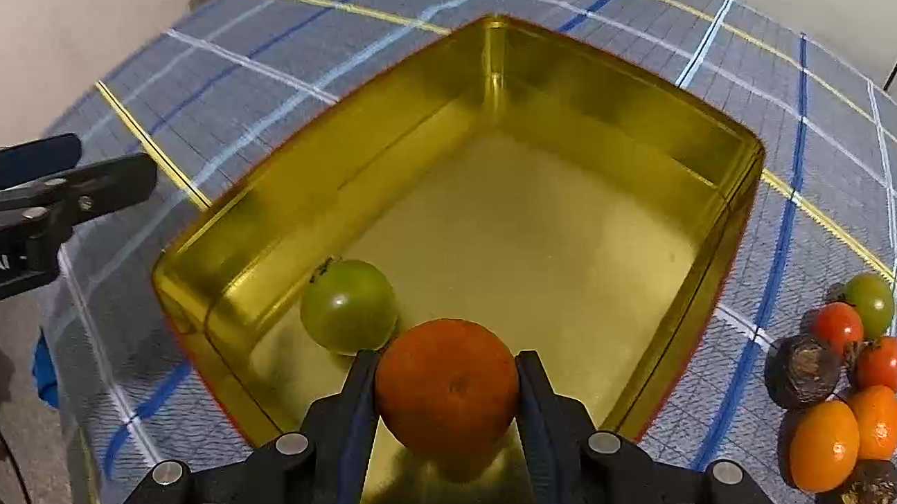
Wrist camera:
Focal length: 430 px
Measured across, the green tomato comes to four centimetres.
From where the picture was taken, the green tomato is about fifteen centimetres away.
